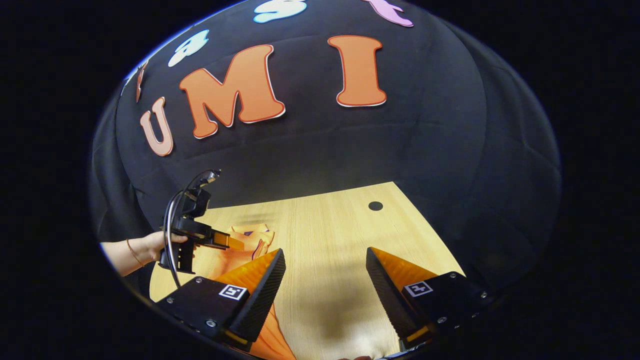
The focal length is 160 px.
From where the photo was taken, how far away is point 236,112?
1.344 ft

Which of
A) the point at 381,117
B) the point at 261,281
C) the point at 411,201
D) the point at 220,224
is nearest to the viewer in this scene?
the point at 261,281

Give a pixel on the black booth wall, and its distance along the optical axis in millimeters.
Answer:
[310,150], 545 millimeters

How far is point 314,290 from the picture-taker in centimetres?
32.1

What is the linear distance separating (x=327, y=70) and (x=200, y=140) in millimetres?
510

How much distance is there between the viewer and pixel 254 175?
0.59 meters

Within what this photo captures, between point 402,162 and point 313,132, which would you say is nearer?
point 313,132

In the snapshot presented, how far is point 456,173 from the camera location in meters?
0.56

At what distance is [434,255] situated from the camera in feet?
1.10

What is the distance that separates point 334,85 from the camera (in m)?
0.39

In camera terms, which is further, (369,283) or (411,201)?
(411,201)

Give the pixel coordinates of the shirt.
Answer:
[240,250]

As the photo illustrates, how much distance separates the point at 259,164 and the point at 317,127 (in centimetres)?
26.1

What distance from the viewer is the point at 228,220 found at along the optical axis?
1.956 ft

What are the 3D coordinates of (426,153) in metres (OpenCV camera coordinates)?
(0.462, -0.157, 0.578)

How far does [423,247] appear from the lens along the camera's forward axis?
373mm

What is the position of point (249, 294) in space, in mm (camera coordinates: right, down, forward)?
(-43, 75, 68)

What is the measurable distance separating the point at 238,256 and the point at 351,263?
35.6cm

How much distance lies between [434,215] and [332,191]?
58.7 centimetres
